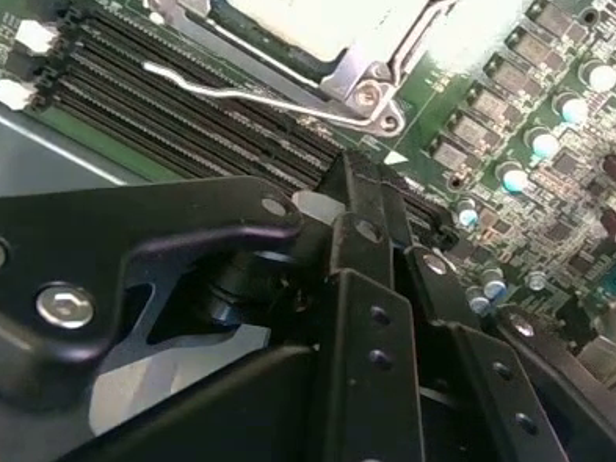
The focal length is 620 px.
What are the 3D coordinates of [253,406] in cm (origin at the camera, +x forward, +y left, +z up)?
(7.5, 0.7, -2.1)

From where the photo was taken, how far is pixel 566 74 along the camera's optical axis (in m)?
0.194

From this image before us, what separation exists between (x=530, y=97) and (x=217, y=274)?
13.7 centimetres

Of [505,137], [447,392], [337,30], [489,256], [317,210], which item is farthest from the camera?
[489,256]

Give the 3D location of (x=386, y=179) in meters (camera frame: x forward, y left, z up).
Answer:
(0.155, -0.020, 0.013)

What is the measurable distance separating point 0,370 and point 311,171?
0.154 meters

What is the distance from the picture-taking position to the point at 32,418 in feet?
0.221

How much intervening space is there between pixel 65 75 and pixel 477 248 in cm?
15.3

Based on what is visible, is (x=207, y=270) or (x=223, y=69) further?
(x=223, y=69)

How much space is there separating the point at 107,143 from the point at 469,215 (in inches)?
4.95

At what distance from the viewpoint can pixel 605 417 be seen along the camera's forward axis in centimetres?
9.9

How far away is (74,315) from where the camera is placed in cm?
7.0

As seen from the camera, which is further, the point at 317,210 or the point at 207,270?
the point at 317,210

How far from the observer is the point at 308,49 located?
187 millimetres

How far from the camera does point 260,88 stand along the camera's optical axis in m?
0.201

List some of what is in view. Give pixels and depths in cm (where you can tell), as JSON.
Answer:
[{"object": "thin silver frame-shaped cpu cover", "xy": [408, 24], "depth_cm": 18.4}, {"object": "thin bent wire locking lever", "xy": [262, 99]}]

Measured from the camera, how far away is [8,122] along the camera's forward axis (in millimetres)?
205

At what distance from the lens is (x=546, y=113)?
0.201 m
